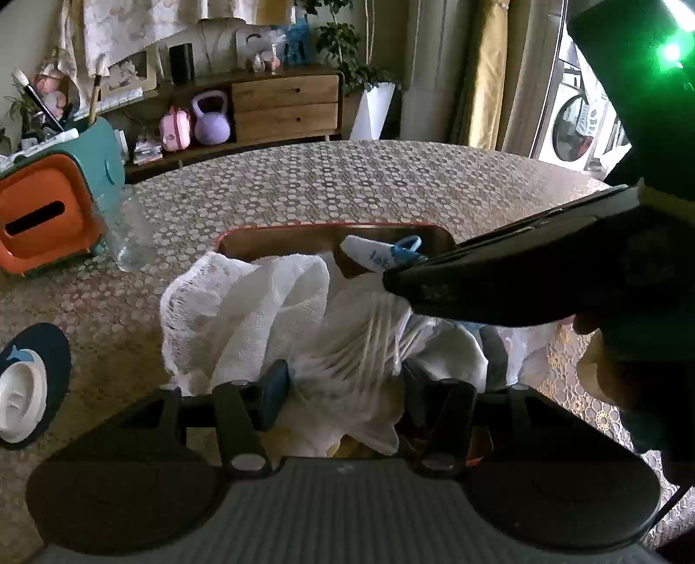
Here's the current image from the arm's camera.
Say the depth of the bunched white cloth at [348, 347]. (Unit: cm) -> 14.0cm.
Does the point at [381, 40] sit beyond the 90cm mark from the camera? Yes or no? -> Yes
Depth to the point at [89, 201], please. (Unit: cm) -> 25.3cm.
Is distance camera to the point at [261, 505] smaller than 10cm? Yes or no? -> Yes
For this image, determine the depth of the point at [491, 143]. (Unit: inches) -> Depth: 58.3in.
